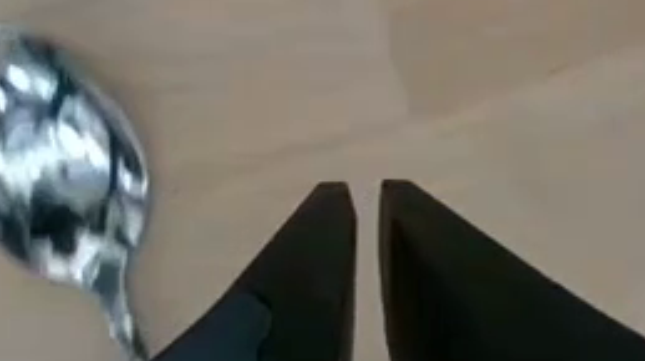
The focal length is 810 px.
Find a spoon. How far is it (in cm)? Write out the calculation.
Pixel: (38, 135)
Opposite edges: (9, 251), (129, 121)
Size in the image = √((129 − 9)² + (251 − 121)²) = 177 px
Real size ≈ 3.4 cm
Distance from the camera = focal length × real size / size in the image = 810 × 3.4 / 177 = 15.6 cm
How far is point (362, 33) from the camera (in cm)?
17.0
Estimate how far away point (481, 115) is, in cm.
17.2
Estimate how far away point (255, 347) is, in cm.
6.2
